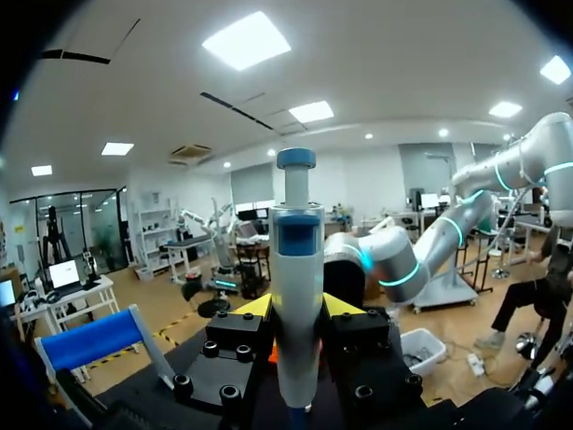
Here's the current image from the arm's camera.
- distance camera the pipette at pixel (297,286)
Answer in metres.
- 0.085 m
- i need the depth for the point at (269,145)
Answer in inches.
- 160.5 in
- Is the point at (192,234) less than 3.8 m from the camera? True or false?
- false
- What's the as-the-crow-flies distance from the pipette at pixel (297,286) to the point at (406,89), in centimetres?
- 300.8 cm
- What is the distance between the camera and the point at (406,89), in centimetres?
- 191.8 cm
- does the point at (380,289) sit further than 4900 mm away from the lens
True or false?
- false
